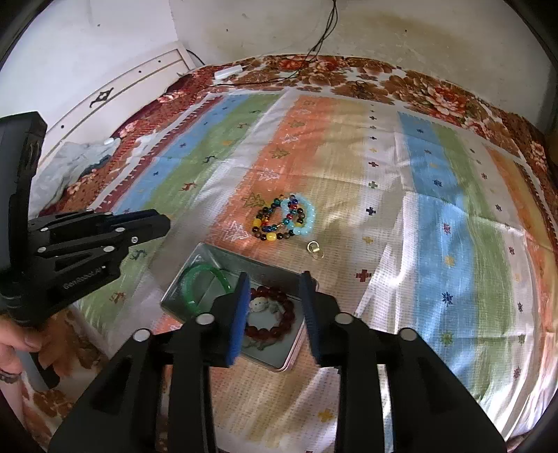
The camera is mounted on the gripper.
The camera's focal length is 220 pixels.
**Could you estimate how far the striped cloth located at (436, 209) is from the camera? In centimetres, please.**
Close to 28.9 cm.

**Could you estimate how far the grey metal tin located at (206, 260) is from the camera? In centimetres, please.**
Close to 24.4 cm.

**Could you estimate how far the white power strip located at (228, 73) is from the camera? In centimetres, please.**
Close to 82.1 cm.

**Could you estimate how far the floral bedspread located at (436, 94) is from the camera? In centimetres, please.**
Close to 54.0 cm.

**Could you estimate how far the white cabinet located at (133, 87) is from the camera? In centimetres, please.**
Close to 70.2 cm.

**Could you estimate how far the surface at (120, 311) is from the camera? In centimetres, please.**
Close to 24.4 cm.

